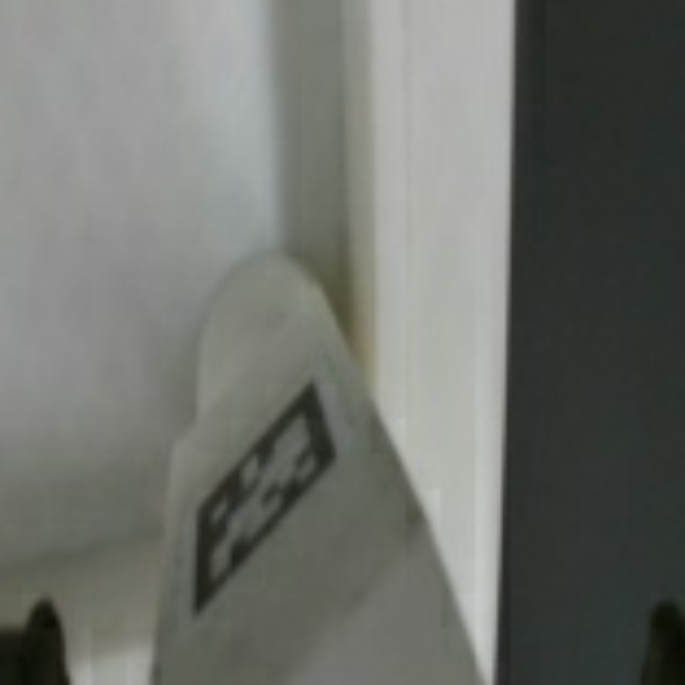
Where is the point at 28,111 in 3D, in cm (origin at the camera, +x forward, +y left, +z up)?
(13.8, 6.5, 2.7)

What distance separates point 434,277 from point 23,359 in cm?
8.9

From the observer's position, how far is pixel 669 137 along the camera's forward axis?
6.84 inches

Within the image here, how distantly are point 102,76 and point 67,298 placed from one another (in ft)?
0.094

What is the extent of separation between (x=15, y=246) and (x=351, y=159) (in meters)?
0.073

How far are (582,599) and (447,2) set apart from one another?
0.376 ft

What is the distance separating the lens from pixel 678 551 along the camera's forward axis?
20.1 cm

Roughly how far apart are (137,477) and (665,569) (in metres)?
0.146

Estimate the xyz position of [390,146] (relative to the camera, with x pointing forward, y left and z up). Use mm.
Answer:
(129, -9, 21)

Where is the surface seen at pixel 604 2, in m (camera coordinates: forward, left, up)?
(0.163, -0.061, 0.045)

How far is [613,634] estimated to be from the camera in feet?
0.665

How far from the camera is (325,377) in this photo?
0.111 m

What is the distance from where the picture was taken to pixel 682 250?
18.1 centimetres

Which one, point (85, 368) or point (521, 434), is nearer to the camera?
point (85, 368)

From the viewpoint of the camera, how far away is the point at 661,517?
0.197m

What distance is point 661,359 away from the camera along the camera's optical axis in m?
0.187

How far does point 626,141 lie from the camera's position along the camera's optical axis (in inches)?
6.74

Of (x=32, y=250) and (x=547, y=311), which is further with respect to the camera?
(x=547, y=311)

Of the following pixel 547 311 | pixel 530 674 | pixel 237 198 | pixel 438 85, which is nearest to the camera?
pixel 438 85

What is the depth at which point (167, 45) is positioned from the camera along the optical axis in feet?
0.464

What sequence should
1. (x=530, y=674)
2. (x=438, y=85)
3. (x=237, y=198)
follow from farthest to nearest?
(x=530, y=674) → (x=237, y=198) → (x=438, y=85)

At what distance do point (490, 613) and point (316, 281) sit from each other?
0.057 meters
